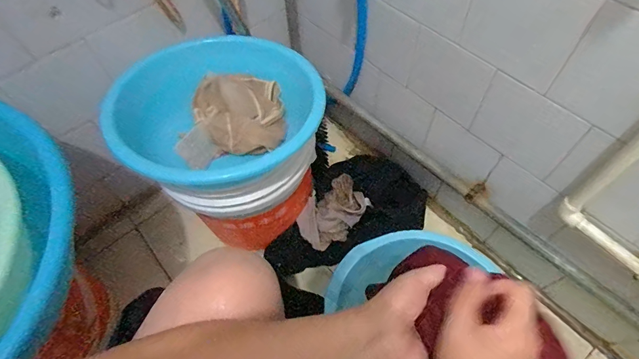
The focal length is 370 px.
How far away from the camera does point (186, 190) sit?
0.566 metres

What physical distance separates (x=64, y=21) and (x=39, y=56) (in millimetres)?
72

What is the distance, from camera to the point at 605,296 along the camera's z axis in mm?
641

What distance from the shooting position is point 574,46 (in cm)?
46.1

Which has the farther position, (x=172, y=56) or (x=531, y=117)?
(x=172, y=56)

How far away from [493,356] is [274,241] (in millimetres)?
623

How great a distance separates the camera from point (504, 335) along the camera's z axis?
0.967ft

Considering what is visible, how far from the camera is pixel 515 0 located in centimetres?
48.2

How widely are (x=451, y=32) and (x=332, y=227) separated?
1.478 ft

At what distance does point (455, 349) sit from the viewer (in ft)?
1.004

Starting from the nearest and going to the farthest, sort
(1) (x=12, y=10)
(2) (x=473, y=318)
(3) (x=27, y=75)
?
(2) (x=473, y=318) → (1) (x=12, y=10) → (3) (x=27, y=75)

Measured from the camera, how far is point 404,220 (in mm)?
895

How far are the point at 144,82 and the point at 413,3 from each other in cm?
48.5

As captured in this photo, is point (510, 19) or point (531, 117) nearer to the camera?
point (510, 19)

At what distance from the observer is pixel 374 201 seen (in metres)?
0.915

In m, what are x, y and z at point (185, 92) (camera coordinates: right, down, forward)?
(-0.262, -0.170, 0.728)

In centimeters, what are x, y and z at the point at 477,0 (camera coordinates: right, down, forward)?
(22.0, -25.1, 52.0)

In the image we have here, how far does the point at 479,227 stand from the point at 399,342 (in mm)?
655

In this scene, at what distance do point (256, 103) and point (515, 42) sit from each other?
427 mm

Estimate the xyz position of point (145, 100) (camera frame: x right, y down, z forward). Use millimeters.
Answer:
(-313, -143, 672)

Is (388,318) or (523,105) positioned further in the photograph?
(523,105)

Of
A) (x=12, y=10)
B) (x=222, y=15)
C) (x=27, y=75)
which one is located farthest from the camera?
(x=222, y=15)

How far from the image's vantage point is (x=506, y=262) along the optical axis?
2.834 feet
